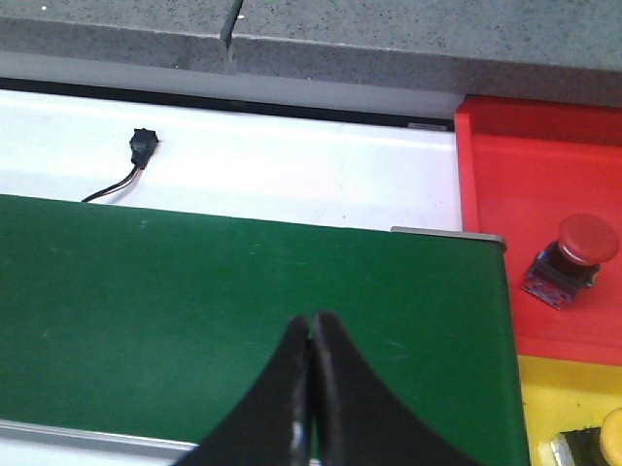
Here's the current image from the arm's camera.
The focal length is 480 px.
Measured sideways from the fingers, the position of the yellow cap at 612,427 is 6 in right.
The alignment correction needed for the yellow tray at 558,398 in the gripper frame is 7 in right and 6 in down.
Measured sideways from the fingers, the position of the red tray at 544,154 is 9 in right.
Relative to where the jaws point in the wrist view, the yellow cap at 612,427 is 5 in down.
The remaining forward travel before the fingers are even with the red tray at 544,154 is 14 in.
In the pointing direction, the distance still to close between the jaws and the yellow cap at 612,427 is 4 in.
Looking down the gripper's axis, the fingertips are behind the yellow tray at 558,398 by 7 in.
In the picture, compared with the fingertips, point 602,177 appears higher.
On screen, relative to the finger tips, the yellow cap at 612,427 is lower.
